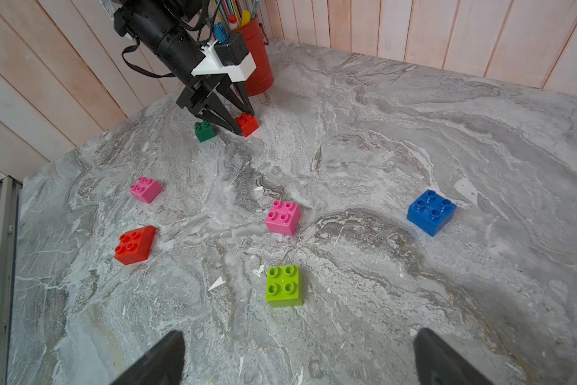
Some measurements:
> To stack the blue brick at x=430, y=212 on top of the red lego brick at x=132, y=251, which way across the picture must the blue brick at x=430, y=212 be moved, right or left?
left
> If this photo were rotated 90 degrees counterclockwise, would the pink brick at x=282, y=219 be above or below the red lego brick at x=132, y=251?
above
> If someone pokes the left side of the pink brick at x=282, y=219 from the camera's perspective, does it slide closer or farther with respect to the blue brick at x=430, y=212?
closer
